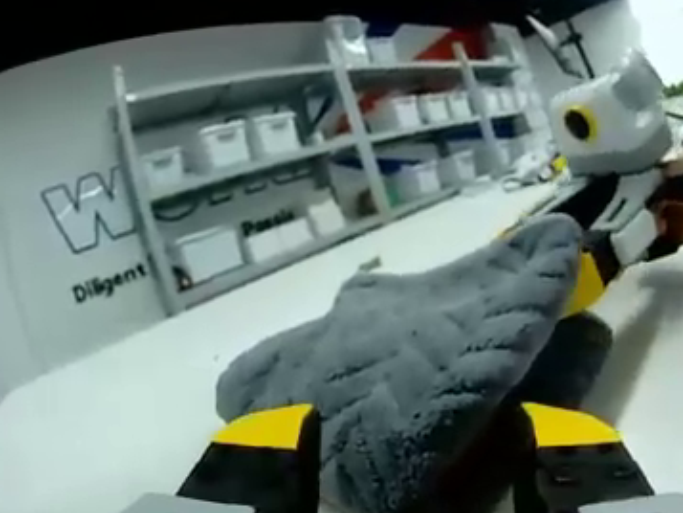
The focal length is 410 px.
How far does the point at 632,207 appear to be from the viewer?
201 mm

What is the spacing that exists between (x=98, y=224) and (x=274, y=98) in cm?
162.1

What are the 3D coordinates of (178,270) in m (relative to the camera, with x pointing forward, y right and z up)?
(2.339, -0.998, -0.097)

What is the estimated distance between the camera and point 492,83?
445.0 centimetres

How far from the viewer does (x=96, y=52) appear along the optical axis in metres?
2.511

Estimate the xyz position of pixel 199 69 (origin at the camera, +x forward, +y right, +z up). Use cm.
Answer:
(298.1, -123.4, 150.4)

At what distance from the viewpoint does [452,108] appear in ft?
11.604

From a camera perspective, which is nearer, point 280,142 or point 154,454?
point 154,454

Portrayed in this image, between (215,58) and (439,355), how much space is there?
355.3cm

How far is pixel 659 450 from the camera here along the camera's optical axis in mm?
112

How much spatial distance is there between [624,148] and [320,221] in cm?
259.1

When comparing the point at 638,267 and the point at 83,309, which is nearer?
the point at 638,267

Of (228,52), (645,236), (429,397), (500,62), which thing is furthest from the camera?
(500,62)

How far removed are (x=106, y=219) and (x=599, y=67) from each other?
6.225 m

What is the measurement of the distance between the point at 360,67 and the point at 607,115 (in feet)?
9.389

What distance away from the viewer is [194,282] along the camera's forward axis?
2.321 m

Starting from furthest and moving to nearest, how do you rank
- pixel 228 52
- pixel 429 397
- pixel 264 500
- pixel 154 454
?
pixel 228 52
pixel 154 454
pixel 429 397
pixel 264 500

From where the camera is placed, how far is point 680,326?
0.178m

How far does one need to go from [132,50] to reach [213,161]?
152.6cm

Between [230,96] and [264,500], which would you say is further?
[230,96]

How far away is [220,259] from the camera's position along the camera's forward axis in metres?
2.419

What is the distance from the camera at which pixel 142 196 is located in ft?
7.008

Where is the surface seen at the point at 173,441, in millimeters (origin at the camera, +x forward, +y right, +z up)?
(297, -147, -155)
